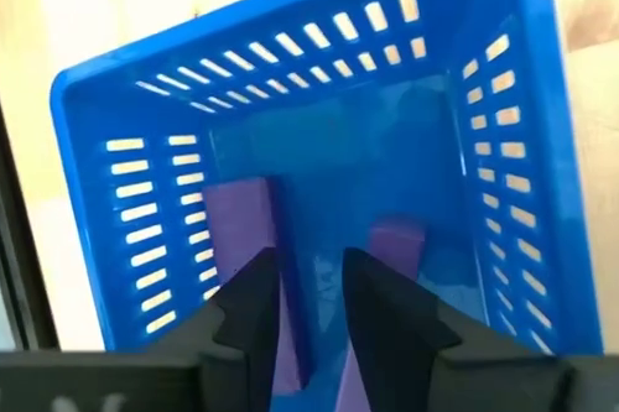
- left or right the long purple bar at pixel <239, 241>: left
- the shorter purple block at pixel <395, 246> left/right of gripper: right
